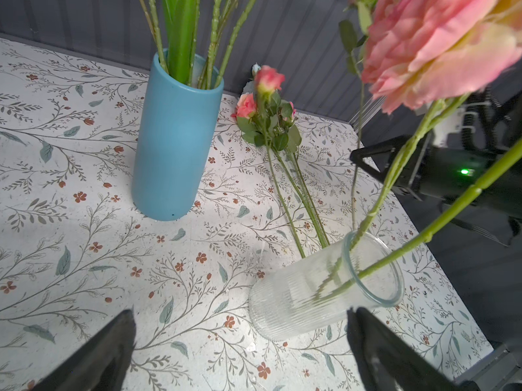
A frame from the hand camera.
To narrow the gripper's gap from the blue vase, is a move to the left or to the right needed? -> left
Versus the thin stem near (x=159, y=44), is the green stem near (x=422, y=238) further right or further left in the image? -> right
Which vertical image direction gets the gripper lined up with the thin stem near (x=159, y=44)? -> up
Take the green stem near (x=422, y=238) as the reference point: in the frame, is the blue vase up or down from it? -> up
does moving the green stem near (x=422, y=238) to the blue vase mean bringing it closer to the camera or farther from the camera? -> farther
